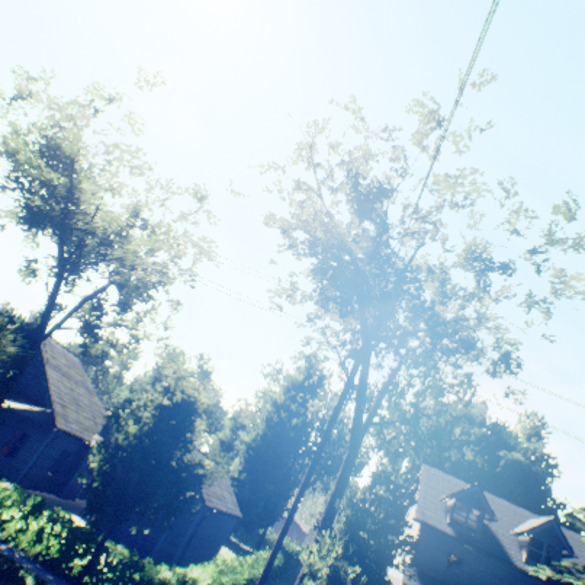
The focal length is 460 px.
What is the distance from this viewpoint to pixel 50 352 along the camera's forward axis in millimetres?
32491

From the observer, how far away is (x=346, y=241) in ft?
69.6

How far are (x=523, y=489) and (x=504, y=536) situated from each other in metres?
39.1

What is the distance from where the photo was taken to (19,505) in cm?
1815

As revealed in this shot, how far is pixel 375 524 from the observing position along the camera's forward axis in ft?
47.7

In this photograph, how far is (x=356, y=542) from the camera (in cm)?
1363

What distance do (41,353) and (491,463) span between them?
59.5m

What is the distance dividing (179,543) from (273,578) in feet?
68.4

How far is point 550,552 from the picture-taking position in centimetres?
2972

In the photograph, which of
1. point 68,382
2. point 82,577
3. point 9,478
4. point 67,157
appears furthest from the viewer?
point 68,382

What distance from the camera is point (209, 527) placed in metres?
29.8

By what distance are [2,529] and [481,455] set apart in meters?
63.5

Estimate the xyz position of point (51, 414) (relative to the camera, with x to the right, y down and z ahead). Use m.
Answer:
(-13.74, 7.01, 29.70)

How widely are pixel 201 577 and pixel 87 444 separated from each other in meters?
19.4

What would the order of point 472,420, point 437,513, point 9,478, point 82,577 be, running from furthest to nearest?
point 472,420, point 437,513, point 9,478, point 82,577

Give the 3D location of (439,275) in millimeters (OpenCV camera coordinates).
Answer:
(7075, -846, 21276)

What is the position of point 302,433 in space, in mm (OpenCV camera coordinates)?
(1720, 16464, 56194)

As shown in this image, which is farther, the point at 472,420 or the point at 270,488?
the point at 472,420

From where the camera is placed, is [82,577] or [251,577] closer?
[82,577]

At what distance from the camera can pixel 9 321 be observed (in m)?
18.5

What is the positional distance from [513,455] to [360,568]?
59.0m

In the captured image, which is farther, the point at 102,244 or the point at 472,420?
the point at 472,420

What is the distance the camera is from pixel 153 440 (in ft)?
51.8
